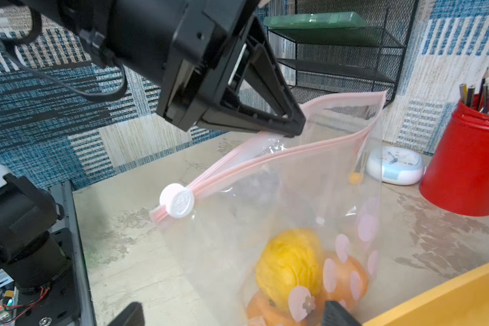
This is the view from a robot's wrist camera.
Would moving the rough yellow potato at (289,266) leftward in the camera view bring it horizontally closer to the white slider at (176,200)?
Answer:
yes
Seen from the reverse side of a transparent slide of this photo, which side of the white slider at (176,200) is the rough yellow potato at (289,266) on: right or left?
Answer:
left
